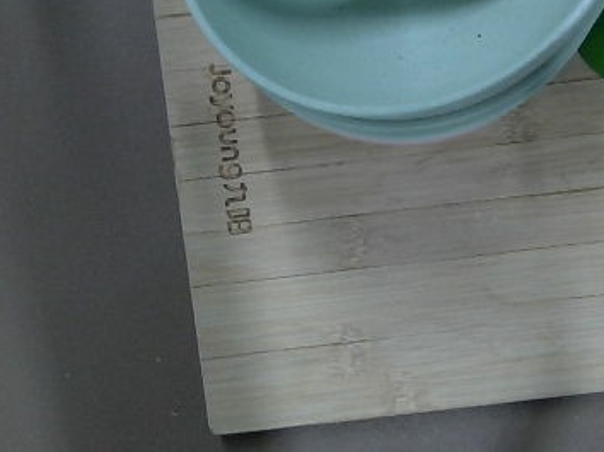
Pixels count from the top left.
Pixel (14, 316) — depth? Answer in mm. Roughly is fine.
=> roughly 363 millimeters
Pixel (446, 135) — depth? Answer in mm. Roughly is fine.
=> roughly 239 millimeters
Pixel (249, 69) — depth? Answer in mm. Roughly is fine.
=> roughly 221 millimeters
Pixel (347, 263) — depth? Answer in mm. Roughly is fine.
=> roughly 327 millimeters
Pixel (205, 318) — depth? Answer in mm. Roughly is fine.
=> roughly 336 millimeters
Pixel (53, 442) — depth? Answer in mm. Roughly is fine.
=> roughly 365 millimeters
